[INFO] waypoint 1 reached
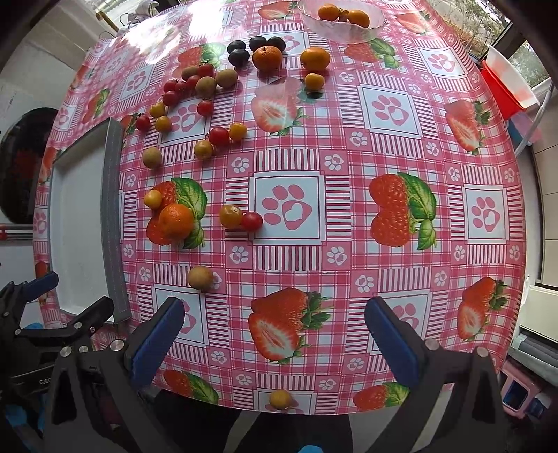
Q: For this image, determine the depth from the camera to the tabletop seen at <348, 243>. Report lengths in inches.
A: 8.1 inches.
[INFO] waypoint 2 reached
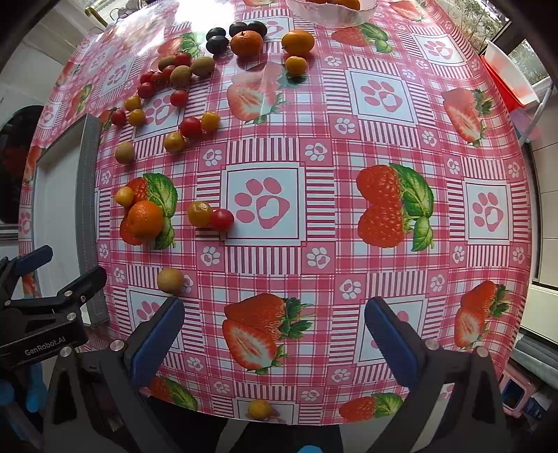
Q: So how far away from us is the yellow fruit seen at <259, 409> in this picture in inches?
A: 6.8 inches.
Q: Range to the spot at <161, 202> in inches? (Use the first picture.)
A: 9.1 inches.
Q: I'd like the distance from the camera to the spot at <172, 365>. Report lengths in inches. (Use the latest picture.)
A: 8.0 inches.
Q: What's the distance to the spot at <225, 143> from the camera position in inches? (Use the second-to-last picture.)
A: 8.5 inches.
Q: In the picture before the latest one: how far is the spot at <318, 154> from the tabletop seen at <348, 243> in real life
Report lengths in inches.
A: 3.8 inches.
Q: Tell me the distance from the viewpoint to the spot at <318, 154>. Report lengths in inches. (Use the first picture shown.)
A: 8.2 inches.
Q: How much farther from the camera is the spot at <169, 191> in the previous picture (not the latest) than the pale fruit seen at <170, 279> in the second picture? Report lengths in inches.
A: 2.1 inches.
